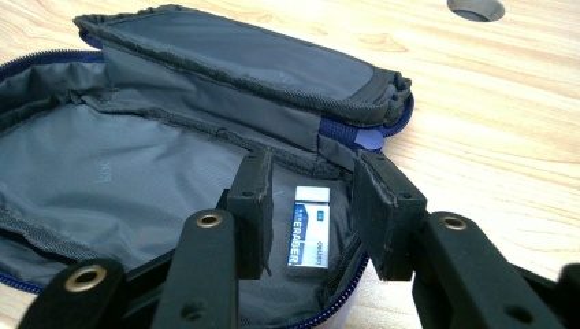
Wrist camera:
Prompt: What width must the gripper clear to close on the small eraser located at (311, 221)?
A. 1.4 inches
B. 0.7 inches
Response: B. 0.7 inches

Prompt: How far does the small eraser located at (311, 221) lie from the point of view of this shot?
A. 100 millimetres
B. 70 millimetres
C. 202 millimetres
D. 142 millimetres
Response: D. 142 millimetres

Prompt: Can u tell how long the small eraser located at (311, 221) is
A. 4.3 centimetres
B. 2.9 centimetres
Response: A. 4.3 centimetres

